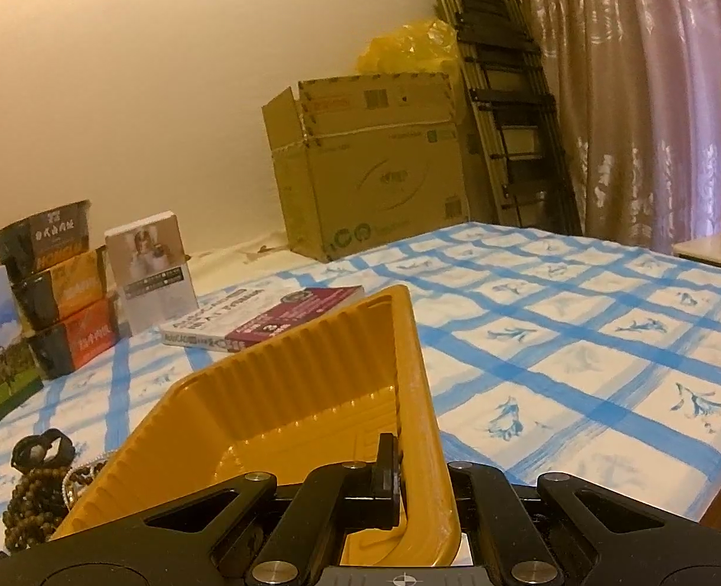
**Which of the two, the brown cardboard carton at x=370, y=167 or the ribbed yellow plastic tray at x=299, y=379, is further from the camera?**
brown cardboard carton

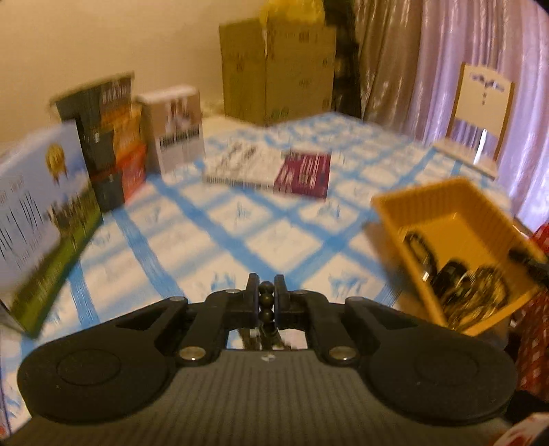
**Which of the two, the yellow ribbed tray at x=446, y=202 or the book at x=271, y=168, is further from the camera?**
book

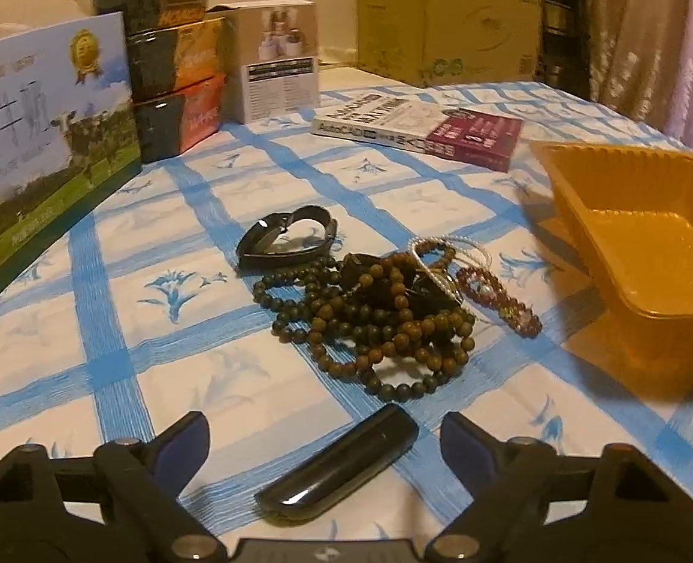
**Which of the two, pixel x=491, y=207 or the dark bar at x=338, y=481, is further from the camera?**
pixel x=491, y=207

